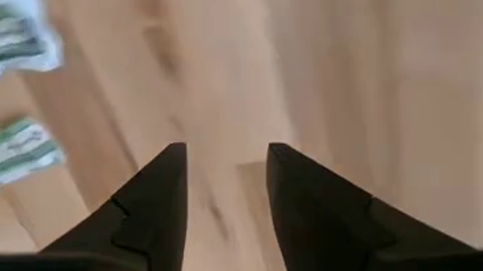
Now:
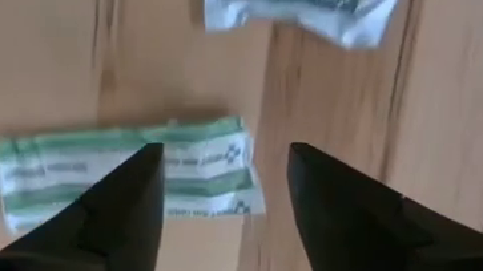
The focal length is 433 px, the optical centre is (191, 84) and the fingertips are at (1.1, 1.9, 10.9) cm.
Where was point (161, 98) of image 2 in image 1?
out of view
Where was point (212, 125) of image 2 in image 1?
[17, 124]
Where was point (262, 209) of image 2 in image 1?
[64, 156]
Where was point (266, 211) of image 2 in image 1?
[67, 157]
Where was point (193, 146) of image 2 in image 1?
[15, 137]
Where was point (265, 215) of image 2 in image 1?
[68, 159]
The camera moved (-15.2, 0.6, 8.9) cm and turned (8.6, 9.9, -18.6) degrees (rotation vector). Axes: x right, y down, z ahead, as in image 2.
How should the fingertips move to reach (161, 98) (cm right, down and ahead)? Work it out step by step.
Same point in image 1: out of view, so can't triangulate
Depth ~ 13.1 cm
Right of the camera = (x - centre x) * depth / focal length = (161 - 191) * 13.1 / 433 = -0.9 cm
Down from the camera = (y - centre y) * depth / focal length = (98 - 84) * 13.1 / 433 = 0.4 cm
From the fingertips = (right, down, depth) - fingertips = (-0.9, 0.4, 13.1) - (1.1, 1.9, 10.9) = (-2.0, -1.5, 2.2) cm
Between the fingers? no
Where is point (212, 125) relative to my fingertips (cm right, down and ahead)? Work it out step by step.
Same point in image 1: (17, 124)
Lens distortion: small
With the camera's turn undone = (17, 124) rotated by (-8.6, -9.9, 18.6) degrees = (-95, 119)
Disparity in x = -95 - 212 = -307 px
Pixels from centre = -95 - 191 = -286 px
Depth = (focal length * move right - pixels from centre * move ahead) / disparity = (433 * (-15.2) - (-286) * 8.9) / (-307) = (-6581.6 - (-2545.4)) / (-307) = -4036.2 / (-307) = 13.1 cm
Right of the camera = (x - centre x) * depth / focal length = (212 - 191) * 13.1 / 433 = 0.6 cm
Down from the camera = (y - centre y) * depth / focal length = (125 - 84) * 13.1 / 433 = 1.2 cm
From the fingertips = (right, down, depth) - fingertips = (0.6, 1.2, 13.1) - (1.1, 1.9, 10.9) = (-0.5, -0.7, 2.2) cm
Between the fingers? no
